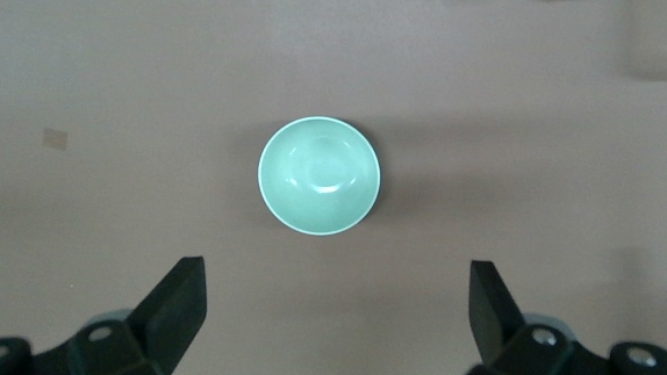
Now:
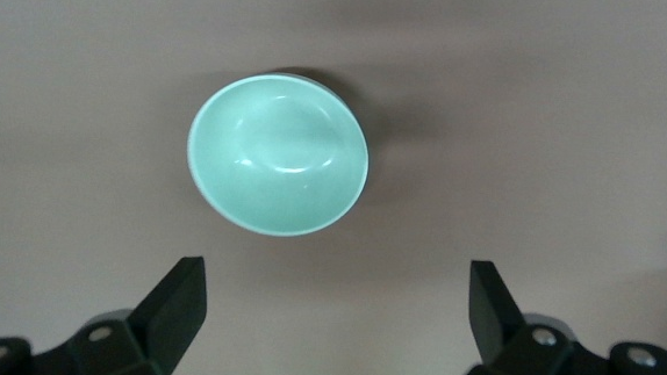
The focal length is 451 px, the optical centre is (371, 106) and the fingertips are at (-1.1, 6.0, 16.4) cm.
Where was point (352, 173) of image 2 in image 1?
[368, 191]
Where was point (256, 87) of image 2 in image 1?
[308, 127]
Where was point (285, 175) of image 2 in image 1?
[319, 193]
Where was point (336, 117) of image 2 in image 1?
[361, 153]
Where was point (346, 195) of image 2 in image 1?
[363, 206]
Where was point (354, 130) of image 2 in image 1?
[373, 162]
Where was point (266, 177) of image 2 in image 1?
[305, 192]
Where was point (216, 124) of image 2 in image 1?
[278, 150]
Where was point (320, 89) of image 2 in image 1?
[352, 129]
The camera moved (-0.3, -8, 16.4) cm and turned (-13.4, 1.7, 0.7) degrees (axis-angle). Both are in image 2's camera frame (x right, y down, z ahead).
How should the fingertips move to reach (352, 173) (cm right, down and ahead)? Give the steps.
Same point in image 1: (368, 191)
Lens distortion: small
Corrected for the turn = (368, 191) rotated by (13.4, -1.7, -0.7) degrees = (355, 85)
Shift in y = 85 - 173 = -88 px
Pixels from centre = 85 - 106 = -21 px
Depth = (focal length × move down - pixels from centre × move ahead) / shift = (451 × (-8) - (-21) × 16.4) / (-88) = (-3608 - (-344.4)) / (-88) = -3263.6 / (-88) = 37.1 cm
Right of the camera = (x - centre x) × depth / focal length = (352 - 371) × 37.1 / 451 = -1.6 cm
Down from the camera = (y - centre y) × depth / focal length = (173 - 106) × 37.1 / 451 = 5.5 cm
From the fingertips = (right, down, depth) - fingertips = (-1.6, 5.5, 37.1) - (-1.1, 6.0, 16.4) = (-0.5, -0.5, 20.7) cm
Between the fingers? no
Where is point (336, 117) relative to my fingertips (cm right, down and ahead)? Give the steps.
Same point in image 1: (361, 153)
Lens distortion: small
Corrected for the turn = (361, 153) rotated by (13.4, -1.7, -0.7) degrees = (347, 47)
Shift in y = 47 - 117 = -70 px
Pixels from centre = 47 - 106 = -59 px
Depth = (focal length × move down - pixels from centre × move ahead) / shift = (451 × (-8) - (-59) × 16.4) / (-70) = (-3608 - (-967.6)) / (-70) = -2640.4 / (-70) = 37.7 cm
Right of the camera = (x - centre x) × depth / focal length = (336 - 371) × 37.7 / 451 = -2.9 cm
Down from the camera = (y - centre y) × depth / focal length = (117 - 106) × 37.7 / 451 = 0.9 cm
From the fingertips = (right, down, depth) - fingertips = (-2.9, 0.9, 37.7) - (-1.1, 6.0, 16.4) = (-1.8, -5.1, 21.3) cm
Between the fingers? no
